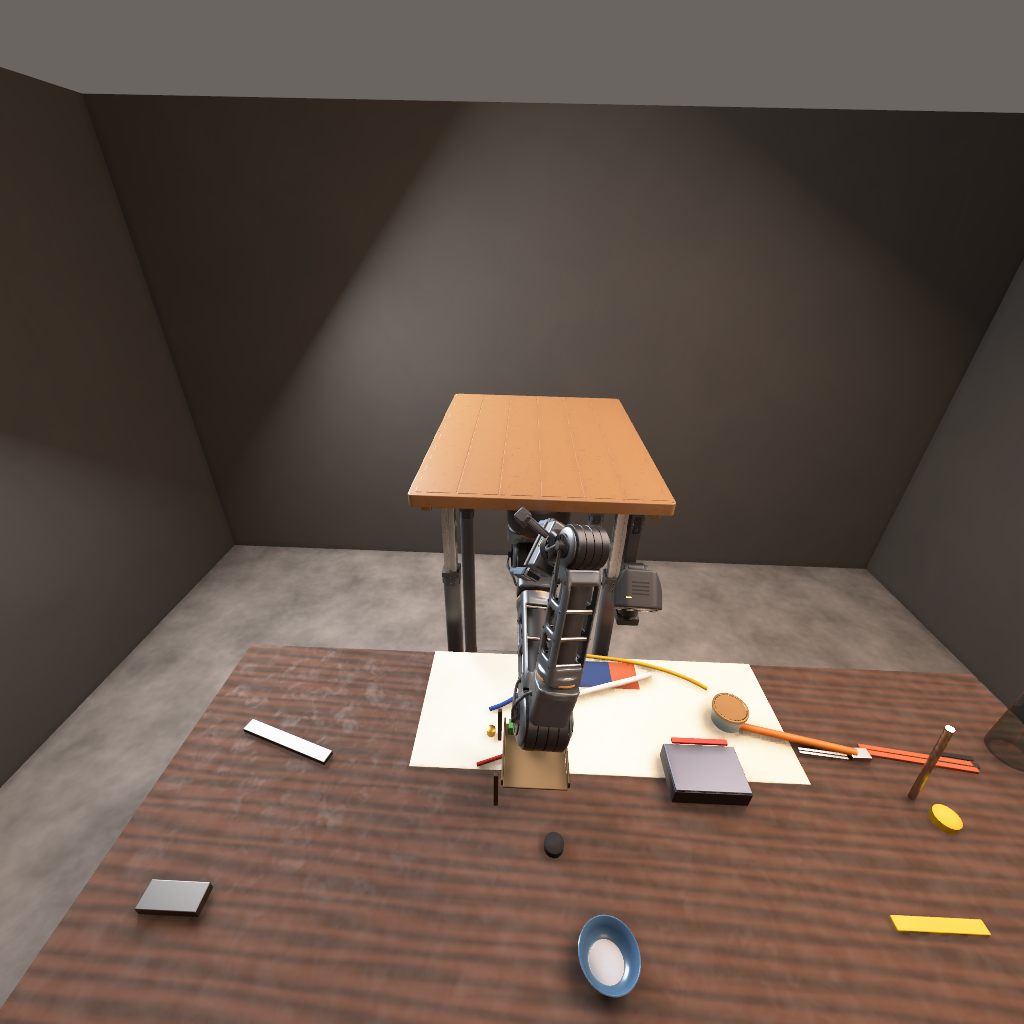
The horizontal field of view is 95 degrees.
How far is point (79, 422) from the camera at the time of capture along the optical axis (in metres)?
2.086

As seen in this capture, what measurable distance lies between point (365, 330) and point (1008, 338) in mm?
3244

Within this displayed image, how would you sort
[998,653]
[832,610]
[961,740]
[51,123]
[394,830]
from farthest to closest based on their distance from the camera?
[832,610] → [998,653] → [51,123] → [961,740] → [394,830]

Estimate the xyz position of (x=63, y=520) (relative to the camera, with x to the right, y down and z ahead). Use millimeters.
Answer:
(-1954, 37, 2029)

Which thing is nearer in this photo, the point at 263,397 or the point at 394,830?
the point at 394,830

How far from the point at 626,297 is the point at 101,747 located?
10.337 feet

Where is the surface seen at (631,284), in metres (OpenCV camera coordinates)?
(0.603, -1.148, 2.351)

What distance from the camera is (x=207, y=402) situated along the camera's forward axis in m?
2.738

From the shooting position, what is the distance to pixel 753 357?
2509 millimetres

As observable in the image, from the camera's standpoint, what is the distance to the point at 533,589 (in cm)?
104.9

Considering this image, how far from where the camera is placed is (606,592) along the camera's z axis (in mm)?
1473

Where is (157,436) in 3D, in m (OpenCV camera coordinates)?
(-1.929, -0.411, 2.534)

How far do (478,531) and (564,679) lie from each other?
2.385m

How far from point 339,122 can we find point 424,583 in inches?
92.88

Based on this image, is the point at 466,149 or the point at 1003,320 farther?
the point at 1003,320

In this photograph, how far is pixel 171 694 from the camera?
2199 millimetres

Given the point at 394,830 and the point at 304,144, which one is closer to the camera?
the point at 394,830

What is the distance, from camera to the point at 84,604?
214.1 cm

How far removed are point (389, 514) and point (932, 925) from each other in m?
2.835

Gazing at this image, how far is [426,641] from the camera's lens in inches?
99.33

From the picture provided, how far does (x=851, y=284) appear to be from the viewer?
91.27 inches

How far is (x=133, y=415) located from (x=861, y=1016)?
10.756 ft

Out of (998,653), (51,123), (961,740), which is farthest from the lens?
(998,653)
